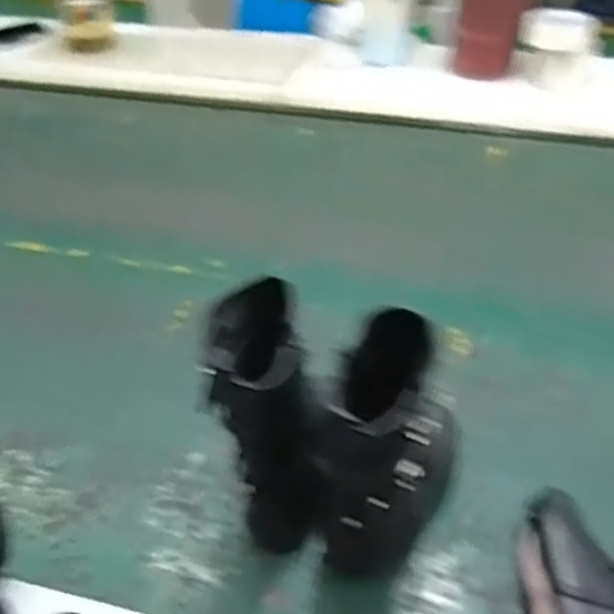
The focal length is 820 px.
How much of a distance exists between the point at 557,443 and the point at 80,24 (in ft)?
3.394

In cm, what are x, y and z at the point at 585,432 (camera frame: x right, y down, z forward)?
(22.0, 9.9, 66.2)

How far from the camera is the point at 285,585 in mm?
572

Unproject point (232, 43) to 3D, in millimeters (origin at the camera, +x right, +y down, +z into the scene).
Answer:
(-126, -446, 1385)

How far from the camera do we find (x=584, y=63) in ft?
4.010

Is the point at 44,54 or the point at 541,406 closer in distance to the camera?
the point at 541,406

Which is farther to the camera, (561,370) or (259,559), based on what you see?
(561,370)

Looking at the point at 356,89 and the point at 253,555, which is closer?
the point at 253,555

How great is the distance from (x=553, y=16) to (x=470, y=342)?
0.651 meters

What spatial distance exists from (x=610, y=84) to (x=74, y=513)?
1.002 meters

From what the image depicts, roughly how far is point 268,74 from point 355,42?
0.519 feet

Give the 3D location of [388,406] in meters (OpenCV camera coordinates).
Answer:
(0.045, 0.056, 0.463)

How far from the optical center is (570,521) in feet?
1.781

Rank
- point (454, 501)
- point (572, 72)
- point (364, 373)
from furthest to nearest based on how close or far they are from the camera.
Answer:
point (572, 72), point (454, 501), point (364, 373)

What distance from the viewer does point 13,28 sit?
1.420 m

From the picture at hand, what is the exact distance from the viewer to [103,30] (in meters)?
1.334

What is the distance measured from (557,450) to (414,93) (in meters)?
0.788

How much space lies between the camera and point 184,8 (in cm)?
173.8

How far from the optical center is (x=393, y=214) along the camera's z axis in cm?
129.3

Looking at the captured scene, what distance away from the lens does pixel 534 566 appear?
0.537m

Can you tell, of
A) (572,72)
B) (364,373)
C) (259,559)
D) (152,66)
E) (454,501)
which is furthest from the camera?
(152,66)

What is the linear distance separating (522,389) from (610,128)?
0.700 metres

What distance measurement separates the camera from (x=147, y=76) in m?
1.386
